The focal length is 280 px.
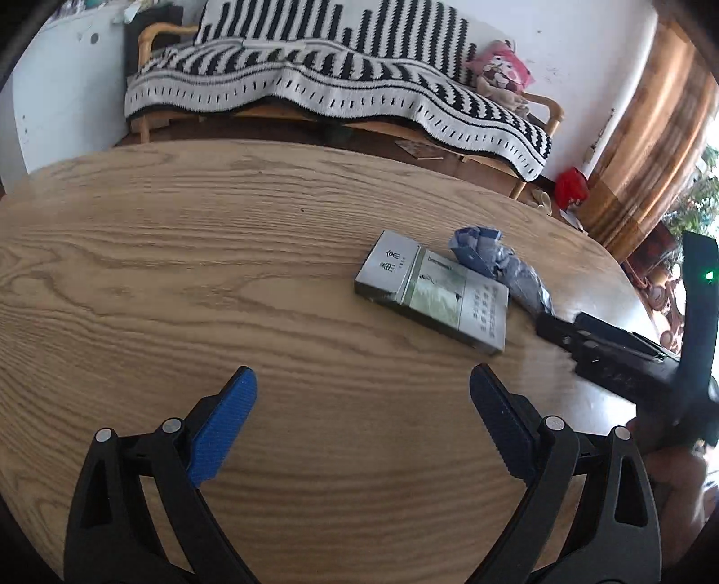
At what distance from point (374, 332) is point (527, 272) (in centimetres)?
13.3

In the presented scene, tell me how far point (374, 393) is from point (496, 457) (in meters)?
0.08

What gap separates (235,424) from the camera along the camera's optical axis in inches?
3.39

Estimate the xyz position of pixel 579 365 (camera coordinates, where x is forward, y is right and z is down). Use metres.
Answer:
(0.131, 0.140, 0.047)

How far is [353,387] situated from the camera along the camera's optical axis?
5.26 inches

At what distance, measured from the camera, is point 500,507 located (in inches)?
4.09

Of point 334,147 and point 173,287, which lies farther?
point 334,147

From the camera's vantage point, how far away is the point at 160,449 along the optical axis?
0.171ft

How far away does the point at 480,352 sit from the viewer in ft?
0.54

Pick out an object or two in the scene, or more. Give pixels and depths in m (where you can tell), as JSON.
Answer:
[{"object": "black-and-white striped throw", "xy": [324, 90], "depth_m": 0.662}, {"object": "crumpled blue-white wrapper", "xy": [503, 265], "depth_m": 0.186}, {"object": "wooden table", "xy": [180, 278], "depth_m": 0.143}, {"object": "brown curtain", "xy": [652, 149]}, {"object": "flat grey-green carton", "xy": [433, 294], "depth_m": 0.167}]

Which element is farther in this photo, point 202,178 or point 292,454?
point 202,178

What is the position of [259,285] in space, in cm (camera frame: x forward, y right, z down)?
(15.5, -5.9, -0.4)

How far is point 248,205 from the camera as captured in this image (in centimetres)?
19.3

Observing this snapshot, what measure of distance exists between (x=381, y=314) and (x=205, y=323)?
0.333ft

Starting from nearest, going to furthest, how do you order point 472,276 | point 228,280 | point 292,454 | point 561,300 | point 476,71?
1. point 292,454
2. point 228,280
3. point 472,276
4. point 561,300
5. point 476,71

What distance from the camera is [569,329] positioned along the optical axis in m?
0.15

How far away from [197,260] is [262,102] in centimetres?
78.3

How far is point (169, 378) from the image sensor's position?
110 millimetres
